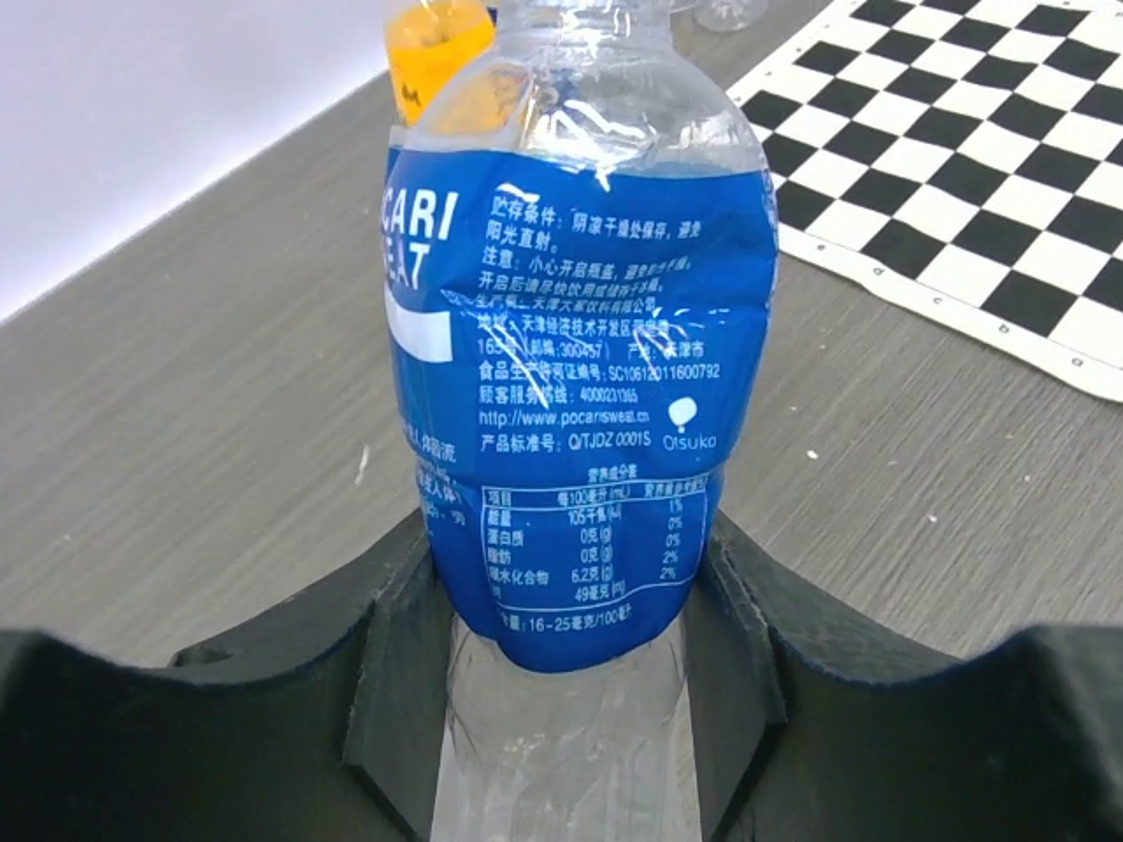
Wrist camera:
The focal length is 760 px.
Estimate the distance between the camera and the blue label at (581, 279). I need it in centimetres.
9.3 cm

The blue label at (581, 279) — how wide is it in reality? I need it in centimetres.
4.8 cm

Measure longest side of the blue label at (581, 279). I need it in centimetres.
6.7 cm

